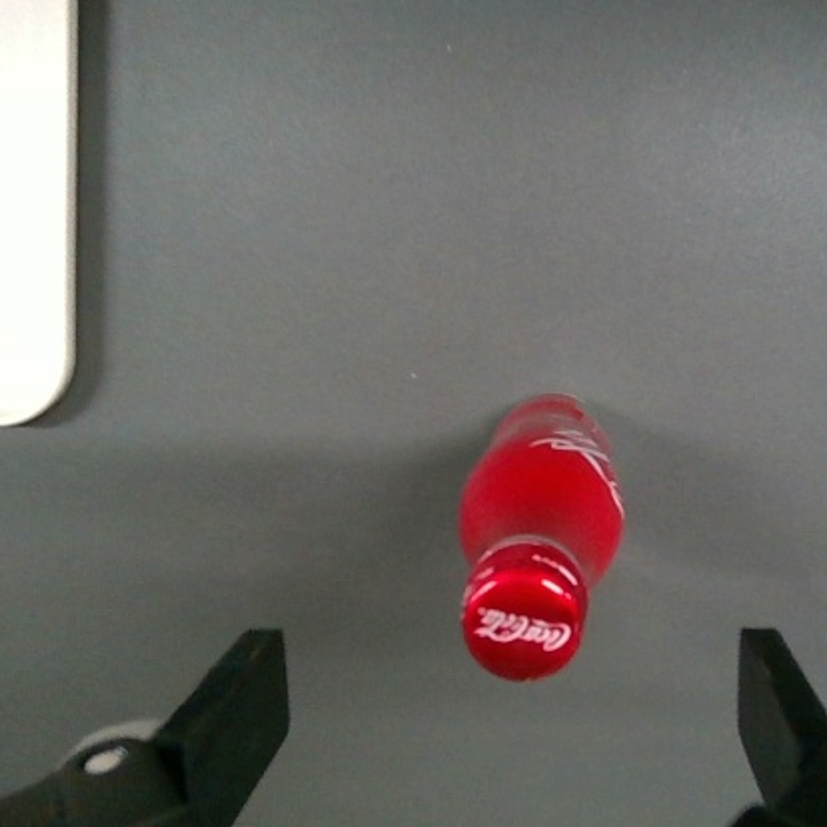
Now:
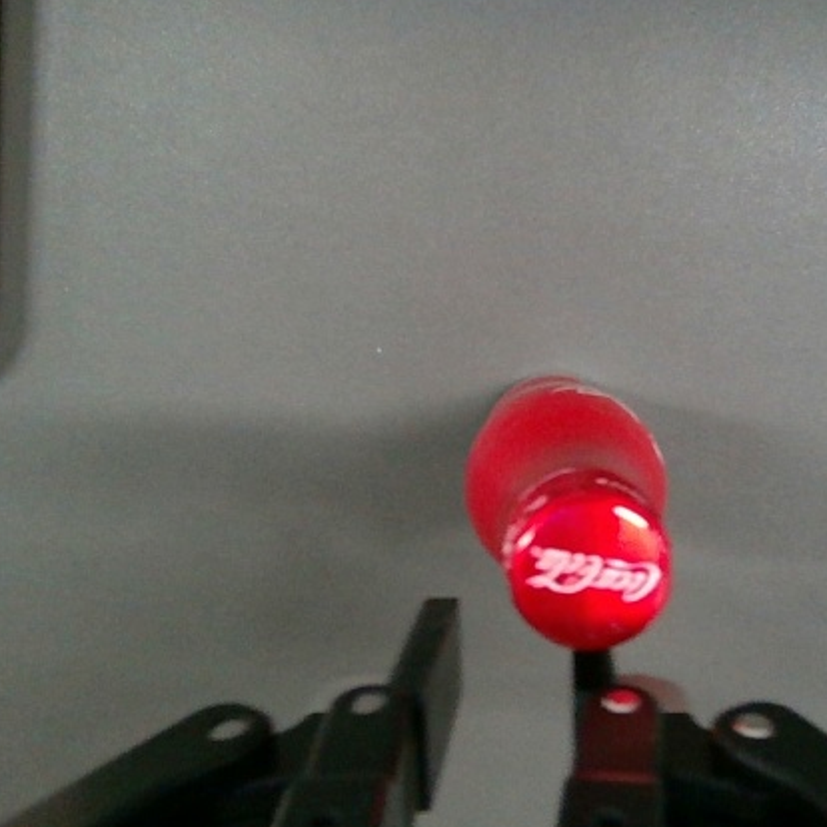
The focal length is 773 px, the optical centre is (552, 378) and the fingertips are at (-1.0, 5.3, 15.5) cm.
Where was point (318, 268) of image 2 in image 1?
[357, 305]
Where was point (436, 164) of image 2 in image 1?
[458, 211]
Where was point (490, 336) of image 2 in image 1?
[509, 360]
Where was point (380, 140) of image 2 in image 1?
[408, 192]
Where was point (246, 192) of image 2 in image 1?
[292, 241]
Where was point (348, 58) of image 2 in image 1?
[378, 122]
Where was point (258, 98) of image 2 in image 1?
[301, 160]
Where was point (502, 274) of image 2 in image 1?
[518, 305]
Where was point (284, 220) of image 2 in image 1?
[326, 264]
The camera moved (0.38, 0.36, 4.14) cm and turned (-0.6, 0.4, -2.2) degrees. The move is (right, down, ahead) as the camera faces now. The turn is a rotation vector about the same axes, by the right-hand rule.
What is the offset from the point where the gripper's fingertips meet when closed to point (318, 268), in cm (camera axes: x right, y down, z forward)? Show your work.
Match in image 1: (357, 305)
Lens distortion: small
Without the rotation = (357, 305) rotated by (0.6, -0.4, 2.2) degrees = (354, 289)
Disparity in x = 354 - 318 = 36 px
Pixels from centre = 354 - 552 = -198 px
Depth = (focal length * move right - pixels from centre * move ahead) / disparity = (773 * 0.38 - (-198) * 4.14) / 36 = (293.74 - (-819.72)) / 36 = 1113.46 / 36 = 30.9 cm
Right of the camera = (x - centre x) * depth / focal length = (318 - 552) * 30.9 / 773 = -9.4 cm
Down from the camera = (y - centre y) * depth / focal length = (268 - 378) * 30.9 / 773 = -4.4 cm
From the fingertips = (right, down, depth) - fingertips = (-9.4, -4.4, 30.9) - (-1.0, 5.3, 15.5) = (-8.4, -9.7, 15.4) cm
Between the fingers? no
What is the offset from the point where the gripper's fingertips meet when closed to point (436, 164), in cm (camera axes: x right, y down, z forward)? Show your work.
Match in image 1: (458, 211)
Lens distortion: small
Without the rotation = (458, 211) rotated by (0.6, -0.4, 2.2) degrees = (459, 199)
Disparity in y = 199 - 164 = 35 px
Pixels from centre = 199 - 378 = -179 px
Depth = (focal length * move down - pixels from centre * move ahead) / disparity = (773 * 0.36 - (-179) * 4.14) / 35 = (278.28 - (-741.06)) / 35 = 1019.34 / 35 = 29.1 cm
Right of the camera = (x - centre x) * depth / focal length = (436 - 552) * 29.1 / 773 = -4.4 cm
Down from the camera = (y - centre y) * depth / focal length = (164 - 378) * 29.1 / 773 = -8.1 cm
From the fingertips = (right, down, depth) - fingertips = (-4.4, -8.1, 29.1) - (-1.0, 5.3, 15.5) = (-3.4, -13.4, 13.6) cm
Between the fingers? no
